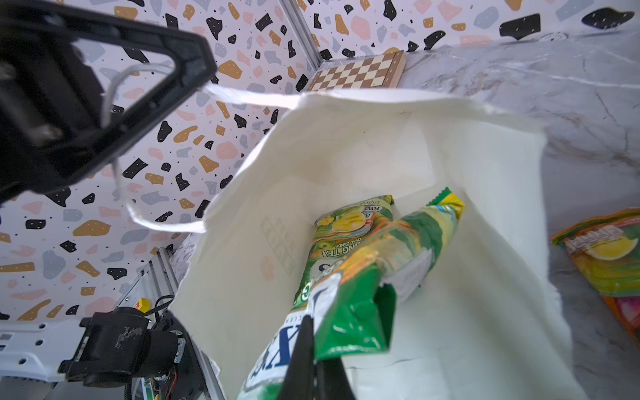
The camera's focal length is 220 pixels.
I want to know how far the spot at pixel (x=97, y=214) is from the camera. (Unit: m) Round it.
0.52 metres
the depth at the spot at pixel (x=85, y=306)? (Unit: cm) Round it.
56 centimetres
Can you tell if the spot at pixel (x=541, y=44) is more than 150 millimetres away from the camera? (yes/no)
yes
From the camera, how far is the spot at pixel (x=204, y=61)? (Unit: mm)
100 millimetres
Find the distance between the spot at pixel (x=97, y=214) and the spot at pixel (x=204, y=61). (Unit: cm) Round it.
63 centimetres
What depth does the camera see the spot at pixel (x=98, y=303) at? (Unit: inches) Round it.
23 inches
